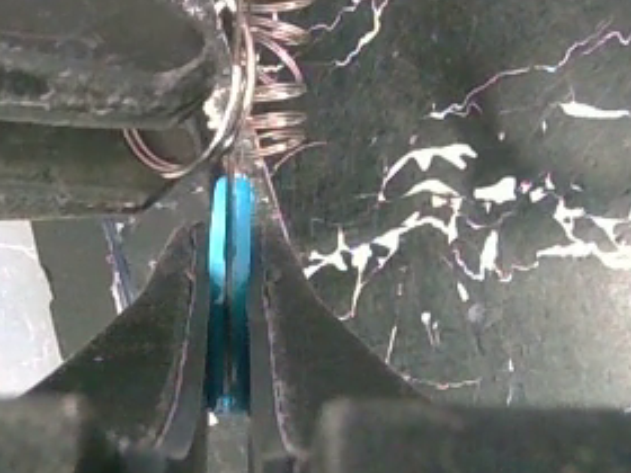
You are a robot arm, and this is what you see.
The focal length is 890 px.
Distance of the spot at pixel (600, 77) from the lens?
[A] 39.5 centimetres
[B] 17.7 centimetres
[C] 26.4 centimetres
C
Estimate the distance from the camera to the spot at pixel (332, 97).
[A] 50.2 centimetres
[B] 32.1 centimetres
B
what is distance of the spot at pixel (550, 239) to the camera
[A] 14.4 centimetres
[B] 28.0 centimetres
B
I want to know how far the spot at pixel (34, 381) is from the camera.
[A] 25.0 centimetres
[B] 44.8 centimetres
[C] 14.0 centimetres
B
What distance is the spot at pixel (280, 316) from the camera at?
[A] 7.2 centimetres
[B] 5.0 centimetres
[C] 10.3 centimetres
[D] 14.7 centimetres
C
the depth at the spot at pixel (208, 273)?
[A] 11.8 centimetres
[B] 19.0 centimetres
A
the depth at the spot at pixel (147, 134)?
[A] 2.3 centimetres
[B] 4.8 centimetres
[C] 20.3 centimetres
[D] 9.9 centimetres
D
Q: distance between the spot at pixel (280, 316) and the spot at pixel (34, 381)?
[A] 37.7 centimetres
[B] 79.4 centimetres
A
